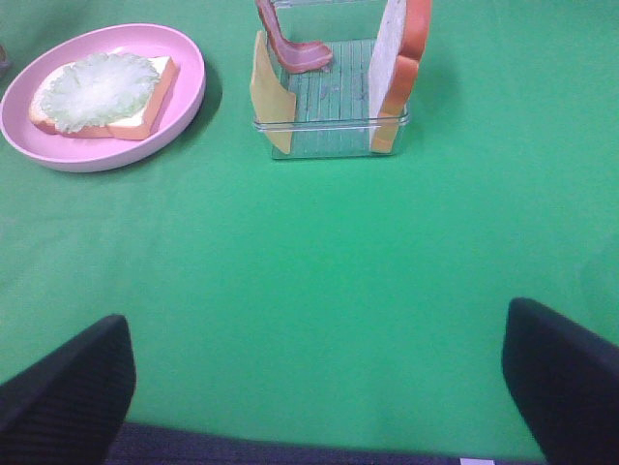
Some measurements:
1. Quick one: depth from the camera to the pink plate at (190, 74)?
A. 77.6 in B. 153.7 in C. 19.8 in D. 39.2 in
C
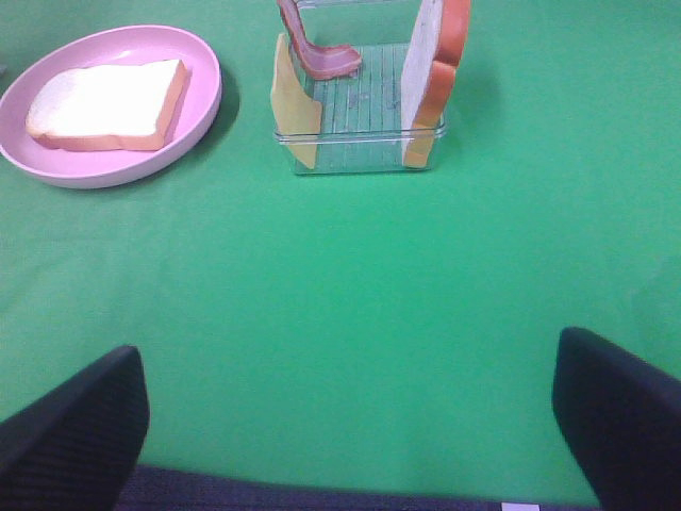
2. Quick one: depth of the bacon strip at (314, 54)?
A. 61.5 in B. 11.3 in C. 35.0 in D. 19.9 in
D
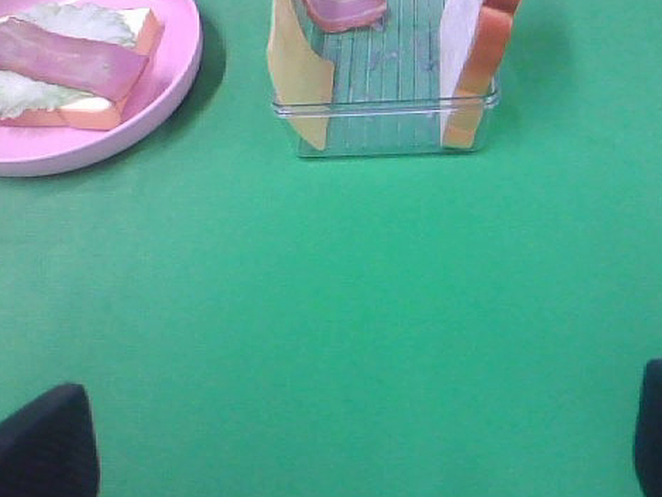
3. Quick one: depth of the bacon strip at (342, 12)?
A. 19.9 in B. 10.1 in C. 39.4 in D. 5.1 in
A
